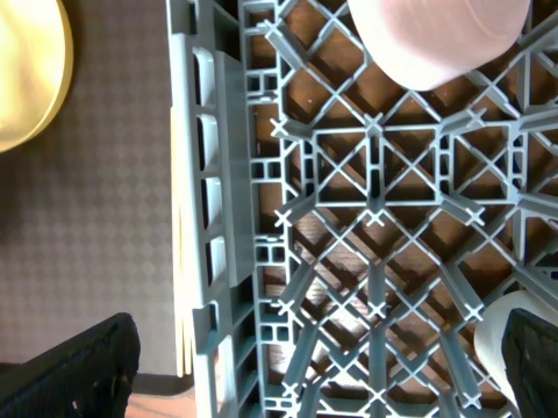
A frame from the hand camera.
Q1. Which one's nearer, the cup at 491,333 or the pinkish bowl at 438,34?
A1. The pinkish bowl

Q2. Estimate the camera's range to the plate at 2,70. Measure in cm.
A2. 35 cm

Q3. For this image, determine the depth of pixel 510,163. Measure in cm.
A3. 25 cm

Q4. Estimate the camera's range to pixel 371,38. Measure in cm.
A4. 19 cm

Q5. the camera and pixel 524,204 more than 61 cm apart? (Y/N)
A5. N

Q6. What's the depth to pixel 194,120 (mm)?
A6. 225 mm

